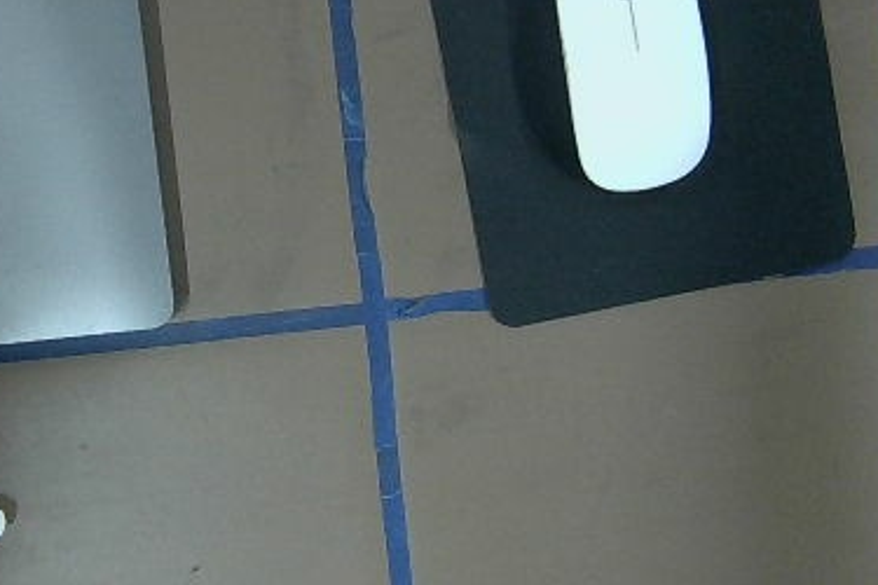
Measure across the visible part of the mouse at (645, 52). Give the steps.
Actual span ≈ 6.0 cm
Edge pixels: (563, 65), (706, 43)
Span in the image = √((706 − 563)² + (65 − 43)²) = 145 px
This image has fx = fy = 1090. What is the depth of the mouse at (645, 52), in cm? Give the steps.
Depth = focal length × actual span ÷ span in the image = 1090 × 6.0 ÷ 145 = 45.1 cm
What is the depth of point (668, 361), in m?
0.492
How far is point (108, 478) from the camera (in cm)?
50.0
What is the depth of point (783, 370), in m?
0.492
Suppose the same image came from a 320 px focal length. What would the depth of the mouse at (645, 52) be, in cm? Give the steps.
Depth = focal length × actual span ÷ span in the image = 320 × 6.0 ÷ 145 = 13.2 cm
